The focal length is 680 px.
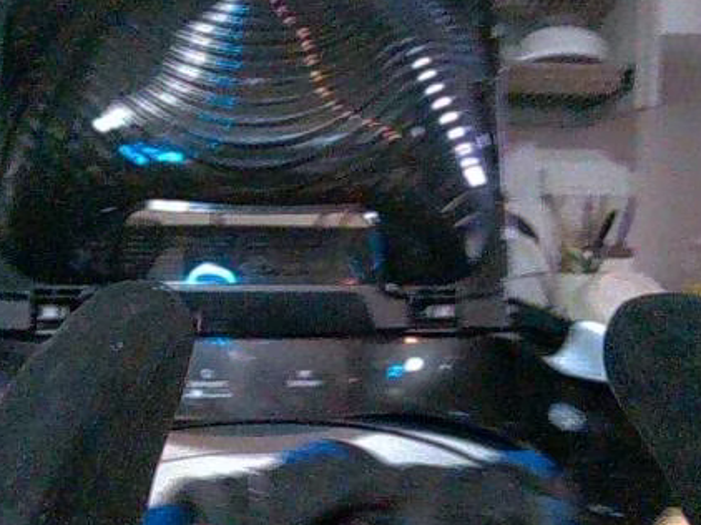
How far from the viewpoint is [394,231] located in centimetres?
54.6

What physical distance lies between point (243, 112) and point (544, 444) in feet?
1.091

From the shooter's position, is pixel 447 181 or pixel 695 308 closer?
pixel 695 308

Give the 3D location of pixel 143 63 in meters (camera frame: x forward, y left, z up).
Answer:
(0.529, 0.163, 0.156)

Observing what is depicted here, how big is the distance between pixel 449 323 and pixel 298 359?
12.7 cm

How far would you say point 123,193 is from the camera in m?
0.533

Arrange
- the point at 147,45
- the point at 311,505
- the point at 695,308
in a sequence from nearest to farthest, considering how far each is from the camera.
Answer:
1. the point at 695,308
2. the point at 311,505
3. the point at 147,45

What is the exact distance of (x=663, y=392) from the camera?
3.45 inches

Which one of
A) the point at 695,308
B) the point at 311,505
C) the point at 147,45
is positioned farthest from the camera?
the point at 147,45

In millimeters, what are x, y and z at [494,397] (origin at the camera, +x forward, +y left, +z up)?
(521, -111, -105)

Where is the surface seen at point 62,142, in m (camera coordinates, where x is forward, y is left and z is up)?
(0.528, 0.227, 0.095)

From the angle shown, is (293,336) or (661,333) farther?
(293,336)

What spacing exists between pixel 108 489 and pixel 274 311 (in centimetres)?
48.3

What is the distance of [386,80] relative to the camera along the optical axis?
544mm

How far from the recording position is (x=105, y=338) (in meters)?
0.079

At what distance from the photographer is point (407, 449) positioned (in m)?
0.509

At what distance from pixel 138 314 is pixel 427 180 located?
46.9 cm

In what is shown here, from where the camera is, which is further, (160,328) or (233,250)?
(233,250)

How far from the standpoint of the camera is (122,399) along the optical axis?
75 millimetres

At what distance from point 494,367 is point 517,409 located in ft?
0.163

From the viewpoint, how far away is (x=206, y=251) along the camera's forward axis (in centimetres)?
54.9

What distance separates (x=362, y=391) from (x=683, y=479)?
464 millimetres

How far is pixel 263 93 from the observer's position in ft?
1.750
